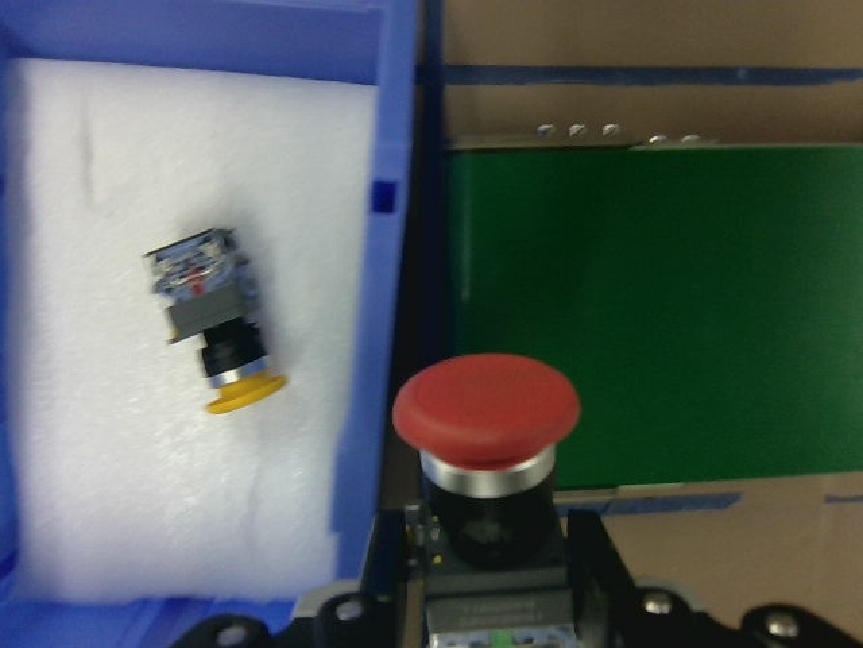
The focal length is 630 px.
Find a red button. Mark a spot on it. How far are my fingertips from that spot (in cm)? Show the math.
Where the fingertips would meet: pixel (483, 551), depth ≈ 16.0 cm
Red button: pixel (483, 411), depth ≈ 13.8 cm
Forward = object depth - fingertip depth = 13.8 - 16.0 = -2.2 cm
Right of the fingertips ≈ -0.2 cm
Down from the fingertips ≈ -3.9 cm
Total distance = sqrt(forward^2 + right^2 + down^2) = sqrt((-2.2)^2 + (-0.2)^2 + (-3.9)^2) = 4.5 cm
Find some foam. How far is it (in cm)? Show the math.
Position in the image: (151, 496)
Edges: (154, 595), (193, 70)
Size in the image = sqrt((193 - 154)^2 + (595 - 70)^2) = 526 px
Actual size ≈ 25.4 cm
Depth = focal length * actual size / size in the image = 630 * 25.4 / 526 = 30.4 cm
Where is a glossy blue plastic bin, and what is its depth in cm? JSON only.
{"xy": [358, 41], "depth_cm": 25.1}
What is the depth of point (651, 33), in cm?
32.3
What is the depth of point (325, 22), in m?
0.240
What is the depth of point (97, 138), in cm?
28.5
